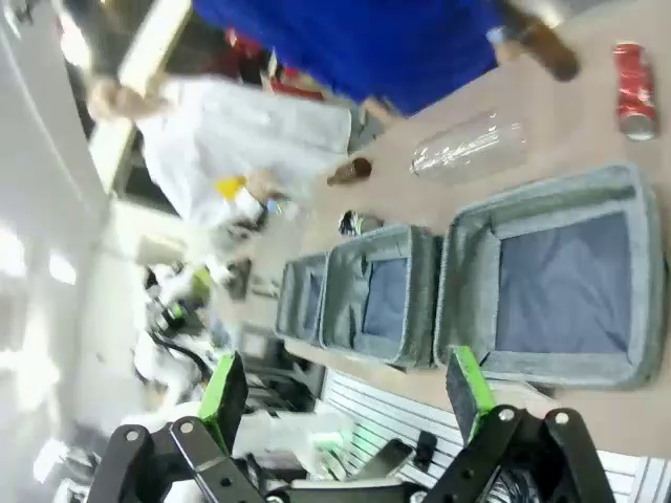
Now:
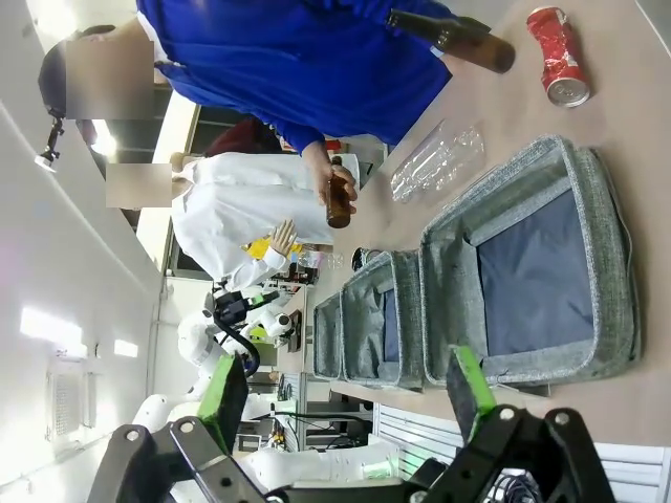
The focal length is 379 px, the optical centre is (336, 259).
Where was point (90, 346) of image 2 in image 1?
[29, 266]
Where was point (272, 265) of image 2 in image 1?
[244, 210]
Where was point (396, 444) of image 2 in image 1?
[349, 416]
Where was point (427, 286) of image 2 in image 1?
[447, 269]
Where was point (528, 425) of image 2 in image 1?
on the gripper
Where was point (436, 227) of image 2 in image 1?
[470, 213]
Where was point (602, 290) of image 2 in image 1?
[650, 316]
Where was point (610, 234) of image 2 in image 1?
[659, 268]
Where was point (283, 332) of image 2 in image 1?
[229, 279]
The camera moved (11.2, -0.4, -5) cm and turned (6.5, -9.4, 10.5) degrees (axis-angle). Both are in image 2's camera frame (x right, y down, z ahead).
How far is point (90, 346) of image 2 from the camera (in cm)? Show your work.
In image 1: (29, 266)
Lens distortion: too large to triangulate
Depth by eye ≈ 286.7 cm
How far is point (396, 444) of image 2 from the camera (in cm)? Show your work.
In image 1: (349, 416)
Lens distortion: too large to triangulate
Depth by eye ≈ 98.5 cm
